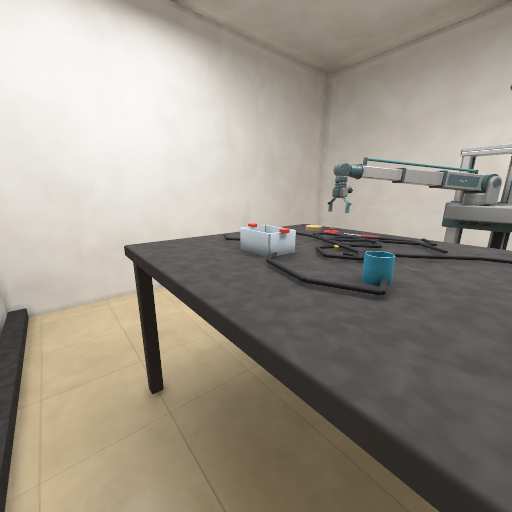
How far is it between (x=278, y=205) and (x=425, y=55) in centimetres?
219.4

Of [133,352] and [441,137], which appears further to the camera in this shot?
[441,137]

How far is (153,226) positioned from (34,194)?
0.881 m

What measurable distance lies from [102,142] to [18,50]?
0.663 meters

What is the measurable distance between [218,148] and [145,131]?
74.8 cm

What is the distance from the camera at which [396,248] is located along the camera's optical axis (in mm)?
1059

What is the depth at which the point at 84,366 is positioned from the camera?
4.696 feet

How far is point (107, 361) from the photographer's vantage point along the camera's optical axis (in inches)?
58.02

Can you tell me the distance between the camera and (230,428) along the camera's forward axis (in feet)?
3.483

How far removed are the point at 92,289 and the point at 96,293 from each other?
1.99 inches

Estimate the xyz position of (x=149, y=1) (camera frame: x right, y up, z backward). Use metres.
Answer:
(-0.873, 2.087, -2.058)

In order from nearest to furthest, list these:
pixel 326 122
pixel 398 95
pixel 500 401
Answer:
pixel 500 401 → pixel 398 95 → pixel 326 122

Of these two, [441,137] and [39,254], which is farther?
[441,137]

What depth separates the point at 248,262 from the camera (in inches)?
33.27

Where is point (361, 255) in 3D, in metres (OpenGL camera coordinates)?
(0.362, 0.002, -0.862)

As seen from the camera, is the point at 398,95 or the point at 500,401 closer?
the point at 500,401

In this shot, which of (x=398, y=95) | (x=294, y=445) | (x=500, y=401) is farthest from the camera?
(x=398, y=95)

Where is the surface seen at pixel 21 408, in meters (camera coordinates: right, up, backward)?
(-1.079, -0.702, -1.155)

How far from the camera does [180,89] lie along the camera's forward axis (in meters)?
2.341

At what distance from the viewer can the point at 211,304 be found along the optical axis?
1.751 feet

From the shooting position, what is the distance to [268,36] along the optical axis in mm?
2651

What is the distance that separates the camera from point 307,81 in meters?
3.308

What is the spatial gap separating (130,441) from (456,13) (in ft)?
13.092
